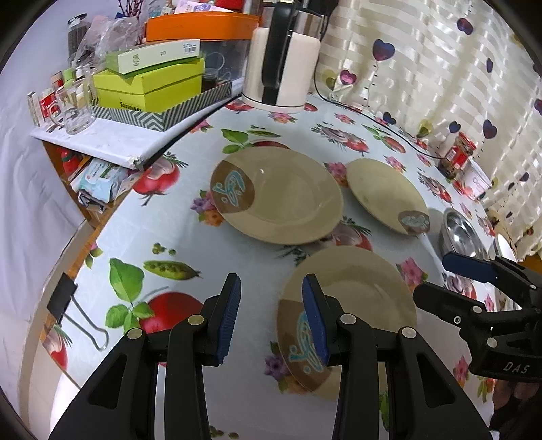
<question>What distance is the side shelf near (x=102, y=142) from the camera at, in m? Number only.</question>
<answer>0.263</answer>
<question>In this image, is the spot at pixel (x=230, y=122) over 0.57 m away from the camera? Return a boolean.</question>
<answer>false</answer>
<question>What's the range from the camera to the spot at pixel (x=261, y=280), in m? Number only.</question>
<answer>0.181</answer>
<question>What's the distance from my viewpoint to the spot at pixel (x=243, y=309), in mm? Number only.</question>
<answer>164</answer>
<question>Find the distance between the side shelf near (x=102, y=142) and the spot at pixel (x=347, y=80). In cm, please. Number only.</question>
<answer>62.7</answer>
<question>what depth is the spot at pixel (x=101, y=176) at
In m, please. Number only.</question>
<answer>0.477</answer>
